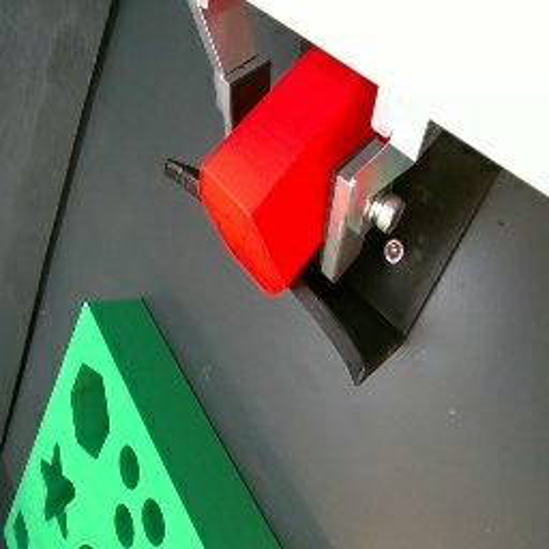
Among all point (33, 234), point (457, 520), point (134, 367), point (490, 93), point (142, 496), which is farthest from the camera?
point (33, 234)

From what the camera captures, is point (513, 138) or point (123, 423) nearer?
point (513, 138)

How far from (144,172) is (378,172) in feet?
0.77

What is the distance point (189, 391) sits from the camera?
0.26 m

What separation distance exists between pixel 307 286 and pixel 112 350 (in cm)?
16.0

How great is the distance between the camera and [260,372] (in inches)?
8.89

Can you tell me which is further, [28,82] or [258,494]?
[28,82]

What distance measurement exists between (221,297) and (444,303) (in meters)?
0.14

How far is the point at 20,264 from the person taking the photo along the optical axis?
36.6cm

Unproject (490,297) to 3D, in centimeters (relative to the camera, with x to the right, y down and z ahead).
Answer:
(10.4, 0.7, 15.6)

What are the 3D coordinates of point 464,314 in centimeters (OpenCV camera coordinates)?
(9.6, 1.4, 16.2)

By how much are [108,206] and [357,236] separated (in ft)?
0.88

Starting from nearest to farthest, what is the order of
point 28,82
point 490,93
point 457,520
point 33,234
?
point 490,93, point 457,520, point 28,82, point 33,234

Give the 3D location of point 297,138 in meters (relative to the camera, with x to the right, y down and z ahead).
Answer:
(0.010, -0.036, 0.115)

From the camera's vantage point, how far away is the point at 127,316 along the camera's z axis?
0.27 meters

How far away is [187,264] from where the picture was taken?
262 millimetres

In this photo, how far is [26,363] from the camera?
0.41 meters

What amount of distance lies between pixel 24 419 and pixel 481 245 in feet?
1.63

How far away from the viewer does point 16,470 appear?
42.3 cm

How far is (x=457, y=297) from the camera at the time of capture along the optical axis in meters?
0.16

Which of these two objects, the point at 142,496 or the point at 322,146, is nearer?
the point at 322,146

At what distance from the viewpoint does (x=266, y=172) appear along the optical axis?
0.11 meters

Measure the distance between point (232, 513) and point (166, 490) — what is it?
0.04 m
